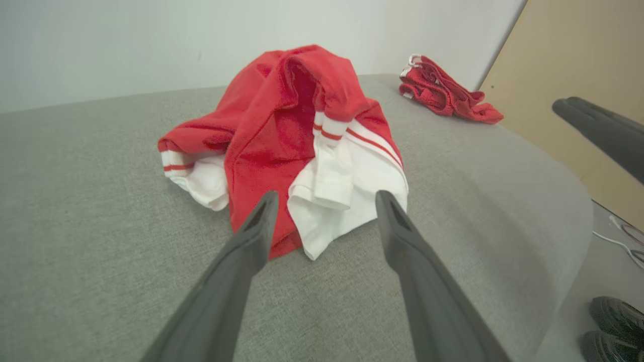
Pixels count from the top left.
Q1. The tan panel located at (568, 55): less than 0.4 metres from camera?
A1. no

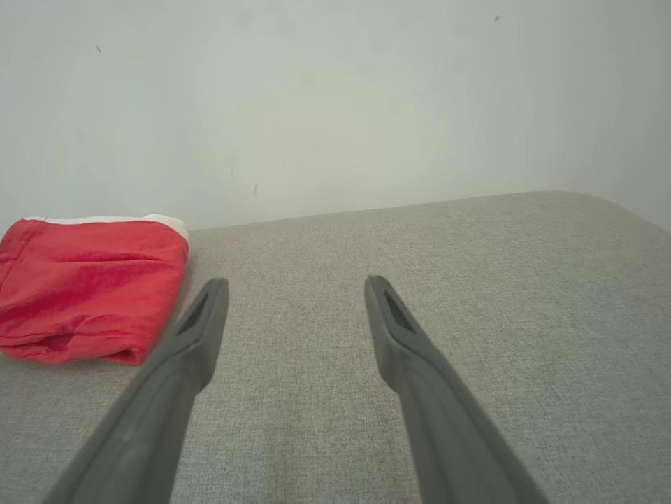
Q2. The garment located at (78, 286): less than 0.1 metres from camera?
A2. no

